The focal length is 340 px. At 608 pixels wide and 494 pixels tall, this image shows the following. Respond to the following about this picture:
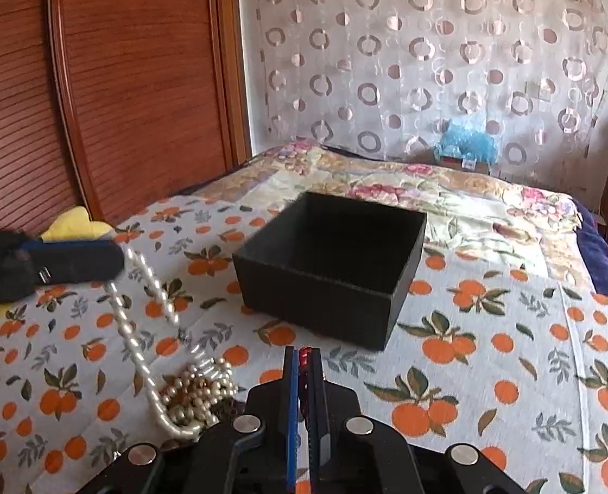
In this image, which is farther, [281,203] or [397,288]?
[281,203]

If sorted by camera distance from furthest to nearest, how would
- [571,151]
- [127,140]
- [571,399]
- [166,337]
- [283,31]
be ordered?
[283,31] → [571,151] → [127,140] → [166,337] → [571,399]

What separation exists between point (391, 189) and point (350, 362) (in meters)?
1.061

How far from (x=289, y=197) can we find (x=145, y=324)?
93.4 centimetres

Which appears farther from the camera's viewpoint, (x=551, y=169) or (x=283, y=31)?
(x=283, y=31)

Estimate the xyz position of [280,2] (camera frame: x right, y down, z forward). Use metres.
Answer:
(-0.146, -1.619, 1.775)

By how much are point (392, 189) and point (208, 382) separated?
1107 millimetres

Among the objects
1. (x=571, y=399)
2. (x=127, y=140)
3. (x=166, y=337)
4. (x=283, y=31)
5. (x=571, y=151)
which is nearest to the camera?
(x=571, y=399)

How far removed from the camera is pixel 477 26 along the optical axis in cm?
140.6

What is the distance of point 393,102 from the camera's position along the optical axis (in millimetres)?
1878

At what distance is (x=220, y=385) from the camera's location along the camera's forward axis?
208 millimetres

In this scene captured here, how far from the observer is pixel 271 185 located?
120.4cm

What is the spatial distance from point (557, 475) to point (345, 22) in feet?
7.233

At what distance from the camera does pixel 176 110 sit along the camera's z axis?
1089 millimetres

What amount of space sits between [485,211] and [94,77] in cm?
131.9

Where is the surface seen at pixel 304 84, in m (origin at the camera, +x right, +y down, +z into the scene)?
(0.007, -1.080, 2.043)

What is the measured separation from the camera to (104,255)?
0.131 metres

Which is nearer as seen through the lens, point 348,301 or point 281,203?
point 348,301

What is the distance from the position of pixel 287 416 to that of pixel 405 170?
52.96 inches

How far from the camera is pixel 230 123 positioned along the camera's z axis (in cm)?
136.8

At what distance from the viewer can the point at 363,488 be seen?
61 mm

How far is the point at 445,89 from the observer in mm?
1709

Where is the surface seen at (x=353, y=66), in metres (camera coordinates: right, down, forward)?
(0.305, -1.127, 1.851)
